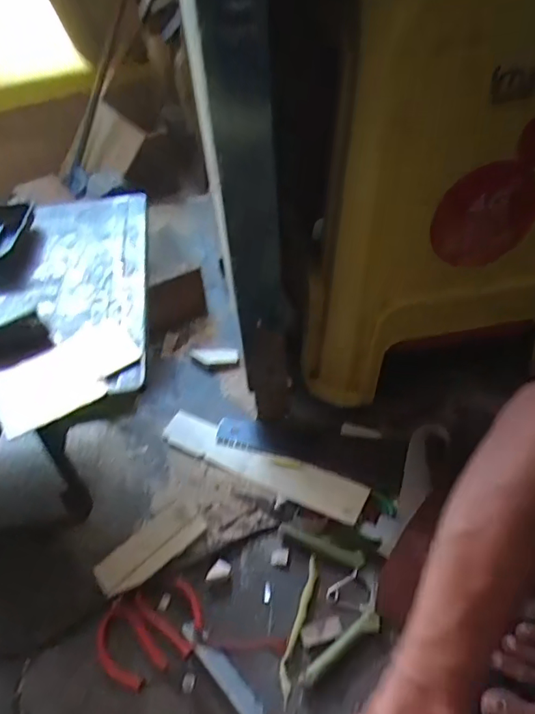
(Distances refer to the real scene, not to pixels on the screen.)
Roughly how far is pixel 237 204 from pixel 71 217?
247 mm

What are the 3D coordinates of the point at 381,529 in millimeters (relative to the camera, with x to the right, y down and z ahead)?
(127, 193, 570)

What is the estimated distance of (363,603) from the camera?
1.712 ft

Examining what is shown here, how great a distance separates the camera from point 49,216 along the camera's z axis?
61.6 cm

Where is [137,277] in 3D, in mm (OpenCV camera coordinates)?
(-131, -80, 514)

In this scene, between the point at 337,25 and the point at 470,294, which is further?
the point at 470,294

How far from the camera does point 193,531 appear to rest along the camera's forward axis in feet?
1.879

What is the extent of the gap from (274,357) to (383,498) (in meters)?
0.208

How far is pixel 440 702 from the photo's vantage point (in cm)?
33.1

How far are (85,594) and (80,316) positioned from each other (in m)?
0.293

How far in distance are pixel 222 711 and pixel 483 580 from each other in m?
0.284

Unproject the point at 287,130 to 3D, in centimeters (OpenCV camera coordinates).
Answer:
(2.2, -25.4, 57.3)

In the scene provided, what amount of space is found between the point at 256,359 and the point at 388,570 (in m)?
0.275

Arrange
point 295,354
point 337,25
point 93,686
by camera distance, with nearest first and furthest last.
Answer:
point 337,25, point 93,686, point 295,354

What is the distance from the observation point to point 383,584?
547 millimetres

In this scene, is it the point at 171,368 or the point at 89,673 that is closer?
the point at 89,673

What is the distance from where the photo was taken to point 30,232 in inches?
22.87

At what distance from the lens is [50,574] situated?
0.549 m

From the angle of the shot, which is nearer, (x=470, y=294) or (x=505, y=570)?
(x=505, y=570)

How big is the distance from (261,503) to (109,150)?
3.255 ft

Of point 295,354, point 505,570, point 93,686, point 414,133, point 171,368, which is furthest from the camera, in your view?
point 171,368

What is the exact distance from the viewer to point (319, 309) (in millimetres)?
630

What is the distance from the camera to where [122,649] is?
505 mm
